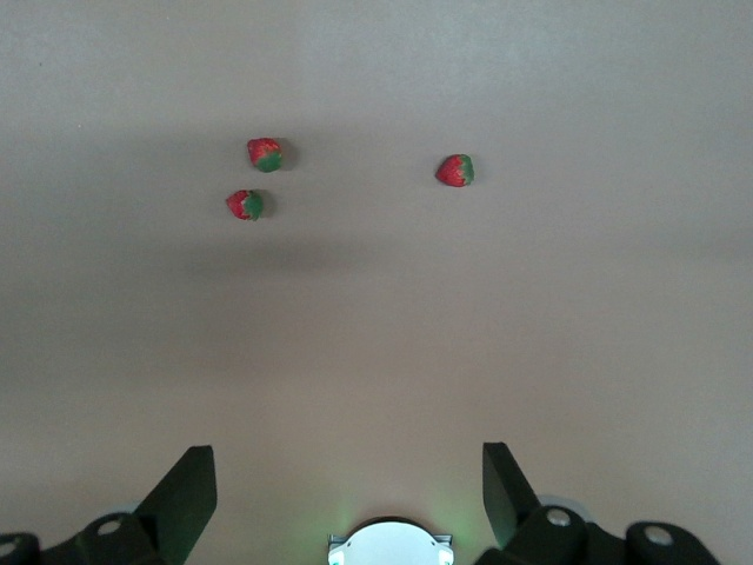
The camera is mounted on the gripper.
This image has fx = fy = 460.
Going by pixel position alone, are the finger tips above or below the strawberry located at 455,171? below
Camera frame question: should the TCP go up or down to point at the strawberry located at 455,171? up
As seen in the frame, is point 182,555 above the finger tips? no
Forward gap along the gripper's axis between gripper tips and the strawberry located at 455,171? 11.6 inches
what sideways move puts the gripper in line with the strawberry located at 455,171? right by 3.5 inches
